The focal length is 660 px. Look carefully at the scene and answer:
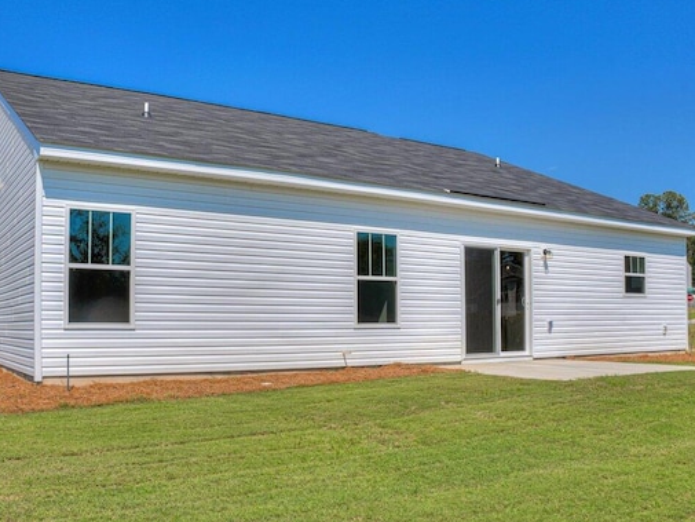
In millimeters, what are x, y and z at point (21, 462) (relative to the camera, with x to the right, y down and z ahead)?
(-2404, 1482, 4722)

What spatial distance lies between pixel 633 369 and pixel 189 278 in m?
6.92

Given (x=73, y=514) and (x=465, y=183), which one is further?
(x=465, y=183)

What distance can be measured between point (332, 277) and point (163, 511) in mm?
6941

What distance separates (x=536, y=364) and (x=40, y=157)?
8.65 metres

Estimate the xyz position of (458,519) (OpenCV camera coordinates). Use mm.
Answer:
(618, 1441, 3701)

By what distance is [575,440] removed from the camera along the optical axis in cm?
562

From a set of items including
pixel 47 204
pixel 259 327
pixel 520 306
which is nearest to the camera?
pixel 47 204

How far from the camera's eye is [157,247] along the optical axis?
8946mm

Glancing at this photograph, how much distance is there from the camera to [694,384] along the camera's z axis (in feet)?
27.6

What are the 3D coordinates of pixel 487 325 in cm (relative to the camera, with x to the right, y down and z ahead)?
(263, 122, 1252)

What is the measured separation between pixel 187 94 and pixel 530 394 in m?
10.2

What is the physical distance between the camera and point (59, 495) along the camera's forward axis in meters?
4.00

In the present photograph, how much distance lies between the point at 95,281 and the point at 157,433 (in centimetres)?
357

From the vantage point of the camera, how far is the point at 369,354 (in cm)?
1084

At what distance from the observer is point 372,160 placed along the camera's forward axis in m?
12.6

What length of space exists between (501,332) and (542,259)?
1.68m

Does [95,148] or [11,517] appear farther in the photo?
[95,148]

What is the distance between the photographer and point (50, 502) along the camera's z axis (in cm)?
388

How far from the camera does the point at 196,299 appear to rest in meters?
9.30

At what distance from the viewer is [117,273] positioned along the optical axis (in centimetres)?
868

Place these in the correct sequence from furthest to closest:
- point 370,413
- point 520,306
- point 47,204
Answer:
point 520,306
point 47,204
point 370,413

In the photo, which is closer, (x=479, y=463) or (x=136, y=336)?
(x=479, y=463)
